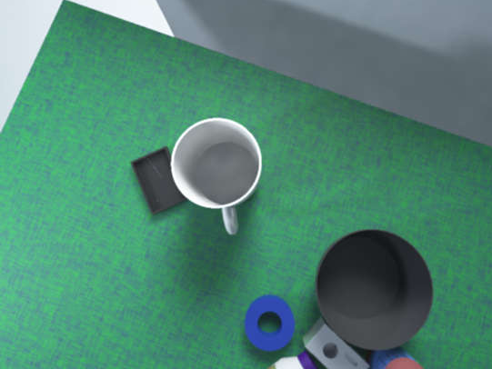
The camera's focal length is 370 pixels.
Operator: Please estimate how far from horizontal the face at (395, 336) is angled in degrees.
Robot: 82 deg
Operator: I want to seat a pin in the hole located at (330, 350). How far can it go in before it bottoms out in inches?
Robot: 0.8 inches
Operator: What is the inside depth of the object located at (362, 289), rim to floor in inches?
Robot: 2.7 inches
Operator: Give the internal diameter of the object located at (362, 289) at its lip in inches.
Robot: 5.2 inches
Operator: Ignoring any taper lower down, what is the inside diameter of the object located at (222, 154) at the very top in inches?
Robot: 3.7 inches
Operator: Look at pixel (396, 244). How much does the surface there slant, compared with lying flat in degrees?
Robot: 80 deg
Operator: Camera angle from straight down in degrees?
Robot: 5 deg
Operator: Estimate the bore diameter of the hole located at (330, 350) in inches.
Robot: 0.7 inches
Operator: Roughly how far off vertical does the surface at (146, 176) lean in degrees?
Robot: 89 deg
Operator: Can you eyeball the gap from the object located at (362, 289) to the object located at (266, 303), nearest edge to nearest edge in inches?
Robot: 1.6 inches
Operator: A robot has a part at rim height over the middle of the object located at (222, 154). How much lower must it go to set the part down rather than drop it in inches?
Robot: 4.7 inches
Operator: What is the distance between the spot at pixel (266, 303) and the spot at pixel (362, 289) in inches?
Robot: 5.1 inches
